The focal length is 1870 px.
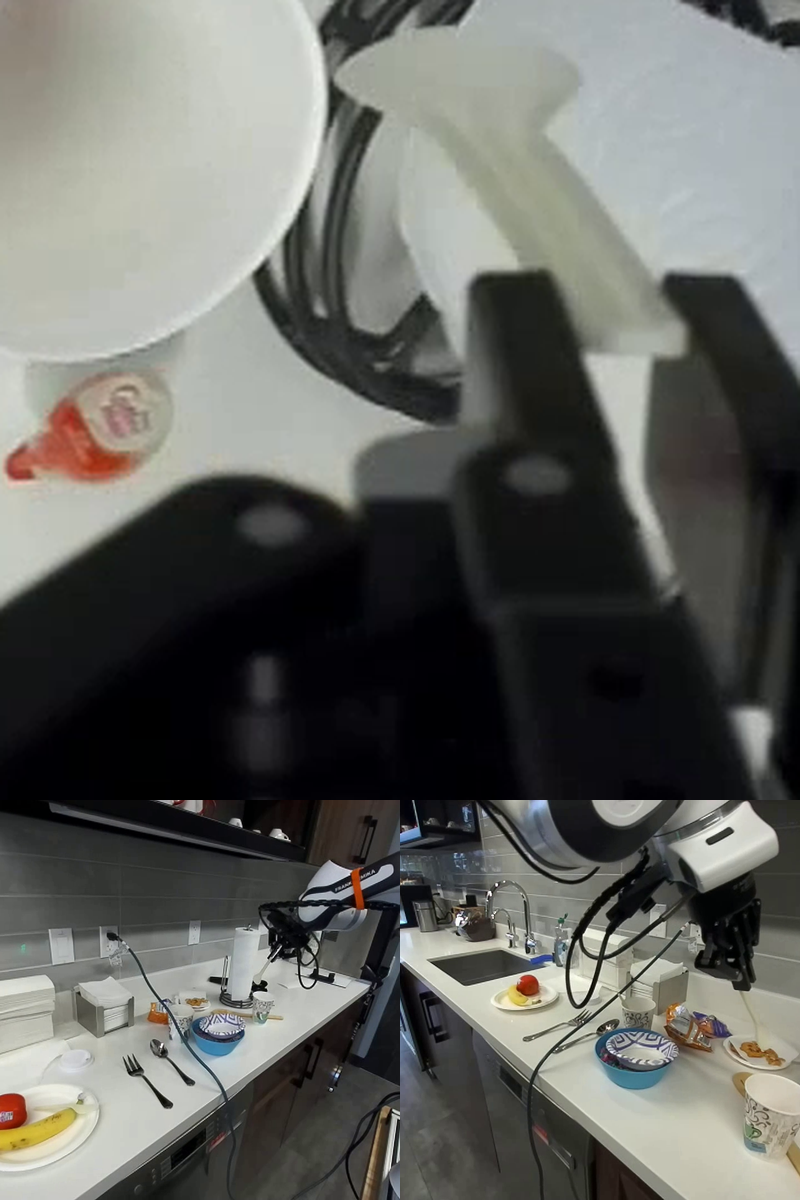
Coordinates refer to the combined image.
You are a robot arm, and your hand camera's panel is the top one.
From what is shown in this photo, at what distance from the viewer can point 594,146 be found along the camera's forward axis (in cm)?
42.5

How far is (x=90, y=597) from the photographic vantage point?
11.3 centimetres

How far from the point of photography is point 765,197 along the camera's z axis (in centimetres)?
40.0

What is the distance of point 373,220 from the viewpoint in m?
0.513

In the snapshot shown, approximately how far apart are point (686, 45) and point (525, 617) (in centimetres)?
34.1

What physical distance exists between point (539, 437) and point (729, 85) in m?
0.298

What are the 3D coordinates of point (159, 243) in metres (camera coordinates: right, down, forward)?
(-0.047, -0.030, 0.357)

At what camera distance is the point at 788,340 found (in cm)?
37.5

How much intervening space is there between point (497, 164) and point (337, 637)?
77 millimetres

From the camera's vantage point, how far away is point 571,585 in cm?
11.7

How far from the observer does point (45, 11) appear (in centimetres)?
35.9

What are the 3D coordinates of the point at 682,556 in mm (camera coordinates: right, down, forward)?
(23, 13, 162)

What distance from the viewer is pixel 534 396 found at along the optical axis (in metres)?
0.145
